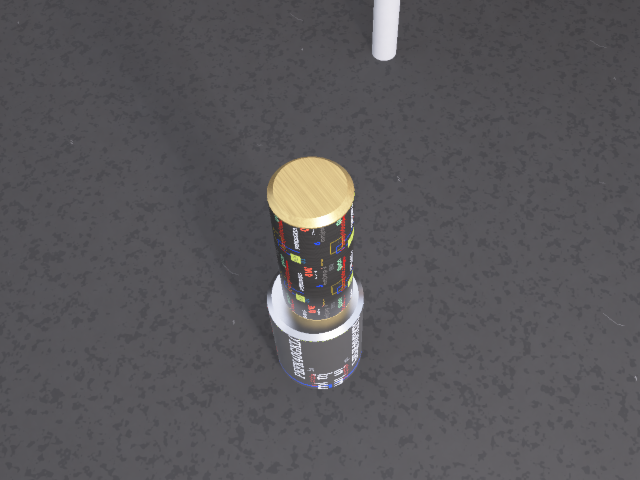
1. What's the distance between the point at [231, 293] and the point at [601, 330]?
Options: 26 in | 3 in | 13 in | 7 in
13 in
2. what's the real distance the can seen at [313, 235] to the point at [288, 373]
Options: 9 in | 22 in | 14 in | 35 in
9 in
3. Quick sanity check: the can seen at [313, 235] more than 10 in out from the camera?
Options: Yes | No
Yes
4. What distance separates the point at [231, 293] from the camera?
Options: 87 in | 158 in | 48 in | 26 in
26 in
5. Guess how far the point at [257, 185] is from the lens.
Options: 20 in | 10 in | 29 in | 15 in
29 in
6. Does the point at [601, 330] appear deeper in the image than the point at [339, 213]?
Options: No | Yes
Yes
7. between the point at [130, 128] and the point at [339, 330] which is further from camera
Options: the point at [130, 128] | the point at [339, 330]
the point at [130, 128]
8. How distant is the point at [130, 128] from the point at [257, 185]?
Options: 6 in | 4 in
6 in
